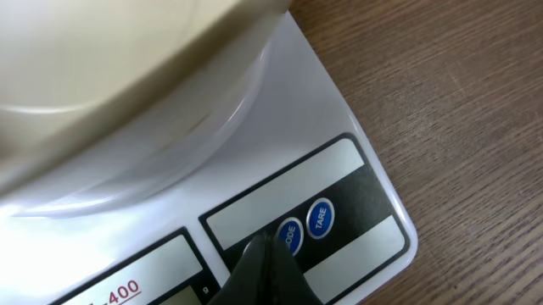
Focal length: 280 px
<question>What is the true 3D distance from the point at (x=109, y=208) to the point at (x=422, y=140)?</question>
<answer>About 14.2 cm.</answer>
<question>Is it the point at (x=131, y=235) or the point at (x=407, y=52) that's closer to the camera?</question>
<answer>The point at (x=131, y=235).</answer>
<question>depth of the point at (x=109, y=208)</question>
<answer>About 9.7 cm.</answer>
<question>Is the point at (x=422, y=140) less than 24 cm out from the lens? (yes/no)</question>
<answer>Yes.</answer>
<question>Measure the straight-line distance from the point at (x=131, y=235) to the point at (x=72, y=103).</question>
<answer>About 5.6 cm.</answer>
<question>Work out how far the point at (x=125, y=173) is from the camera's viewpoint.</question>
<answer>About 9.7 cm.</answer>
